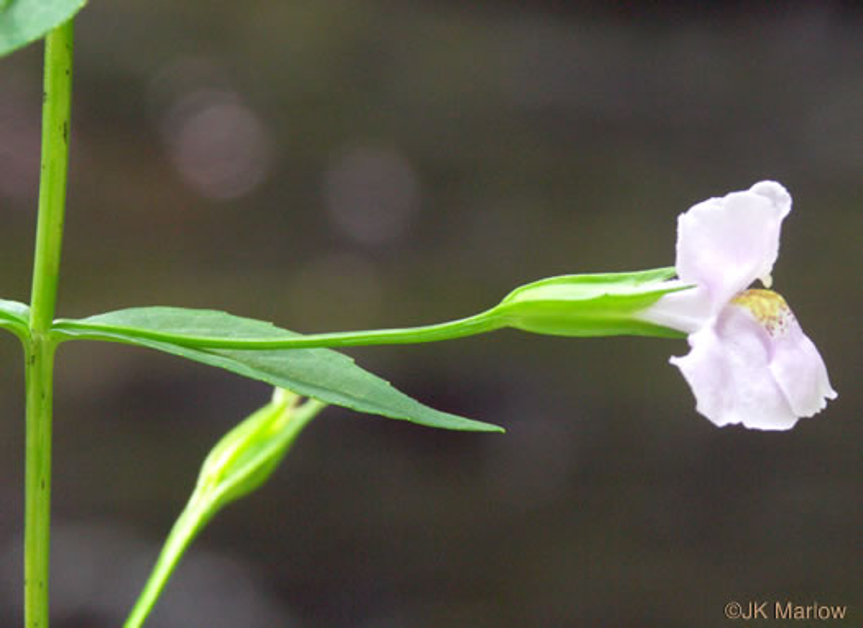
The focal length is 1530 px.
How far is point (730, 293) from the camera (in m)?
0.117
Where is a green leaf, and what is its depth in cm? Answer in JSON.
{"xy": [263, 364], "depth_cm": 12.1}
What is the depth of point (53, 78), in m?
0.114
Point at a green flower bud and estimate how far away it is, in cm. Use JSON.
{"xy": [252, 451], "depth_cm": 15.0}
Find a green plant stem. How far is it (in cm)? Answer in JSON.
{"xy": [291, 341], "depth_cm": 11.6}
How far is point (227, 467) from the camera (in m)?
0.148
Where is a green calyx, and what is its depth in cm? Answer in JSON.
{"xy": [589, 304], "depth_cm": 12.1}
